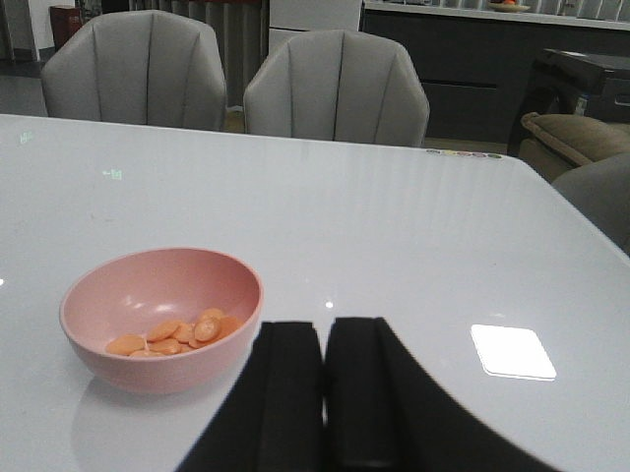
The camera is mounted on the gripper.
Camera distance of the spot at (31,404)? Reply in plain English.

The spot at (31,404) appears at a camera distance of 32.0 cm.

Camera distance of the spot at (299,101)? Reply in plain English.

The spot at (299,101) appears at a camera distance of 125.7 cm.

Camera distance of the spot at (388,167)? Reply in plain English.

The spot at (388,167) appears at a camera distance of 78.2 cm.

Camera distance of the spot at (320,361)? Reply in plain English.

The spot at (320,361) appears at a camera distance of 10.6 cm.

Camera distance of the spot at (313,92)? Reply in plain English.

The spot at (313,92) appears at a camera distance of 126.1 cm.

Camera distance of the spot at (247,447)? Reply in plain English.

The spot at (247,447) appears at a camera distance of 7.7 cm.

